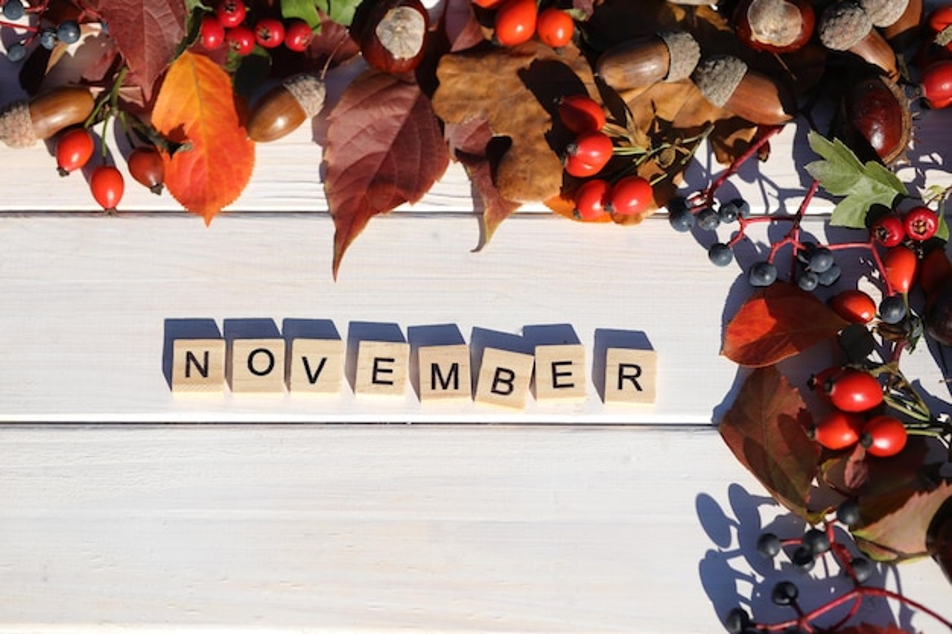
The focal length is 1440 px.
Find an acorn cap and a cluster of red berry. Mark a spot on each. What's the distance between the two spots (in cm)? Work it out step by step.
Acorn cap: at (718, 78), depth ≈ 48.5 cm
Cluster of red berry: at (595, 161), depth ≈ 47.6 cm
Offset in the image plane ≈ 5.1 cm
Depth offset = 48.5 - 47.6 = 0.9 cm
Distance = √(offset in the image plane² + depth offset²) = √(5.1² + 0.9²) = 5.2 cm
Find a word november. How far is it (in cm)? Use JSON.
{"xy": [399, 359], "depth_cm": 49.1}
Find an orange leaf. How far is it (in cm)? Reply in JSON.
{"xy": [204, 136], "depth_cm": 49.5}
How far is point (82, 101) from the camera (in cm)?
49.7
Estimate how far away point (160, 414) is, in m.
0.490
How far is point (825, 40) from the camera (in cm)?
48.6
